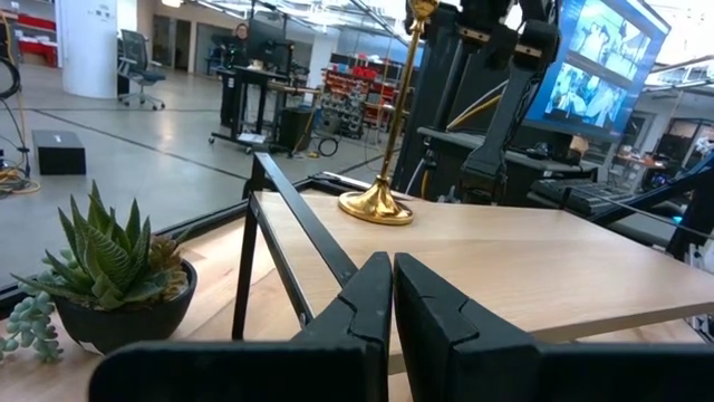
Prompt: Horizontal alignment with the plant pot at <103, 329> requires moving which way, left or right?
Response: Left.

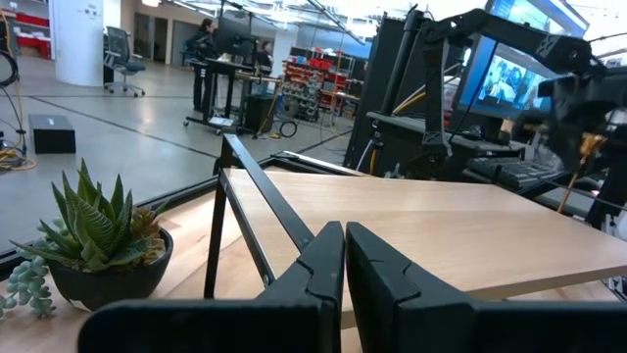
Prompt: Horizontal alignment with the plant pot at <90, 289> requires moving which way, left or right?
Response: Left.

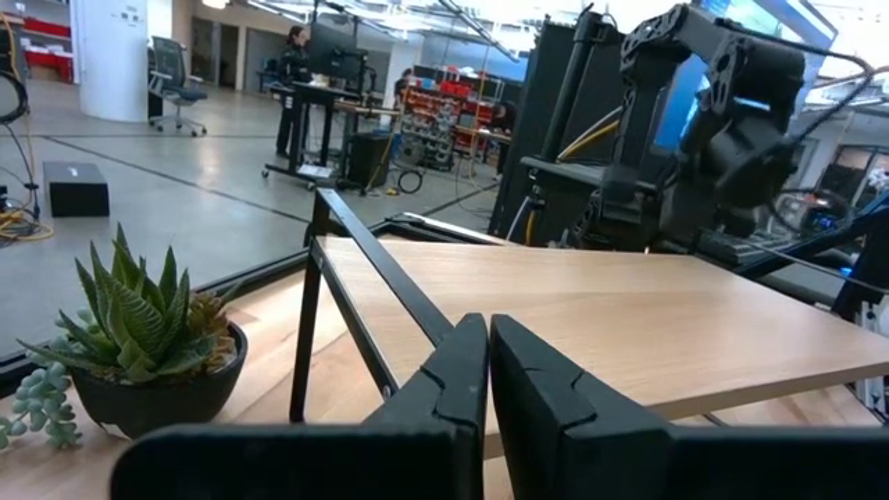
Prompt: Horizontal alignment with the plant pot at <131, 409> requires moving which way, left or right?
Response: Left.

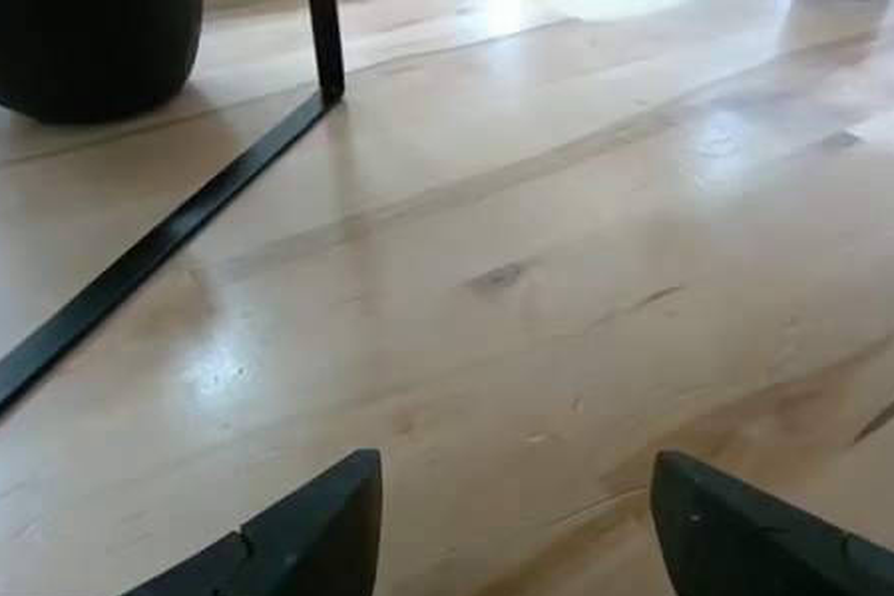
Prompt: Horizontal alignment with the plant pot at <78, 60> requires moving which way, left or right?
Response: Left.

